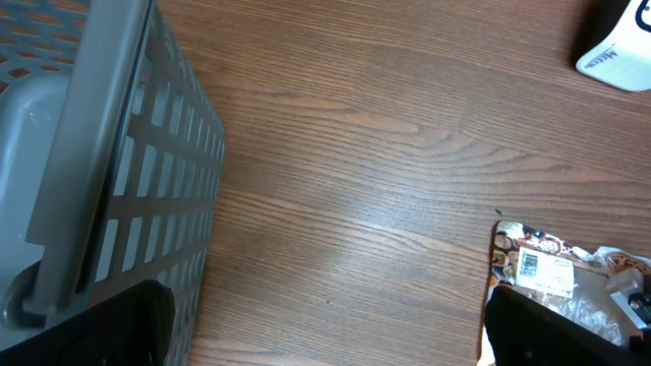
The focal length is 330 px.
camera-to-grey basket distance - 4 inches
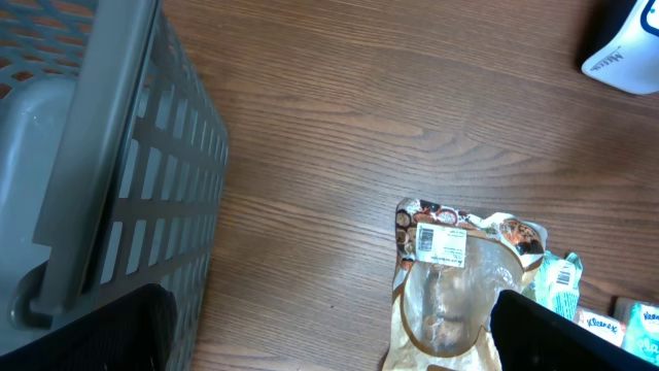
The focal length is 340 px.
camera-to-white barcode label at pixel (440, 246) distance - 13 inches
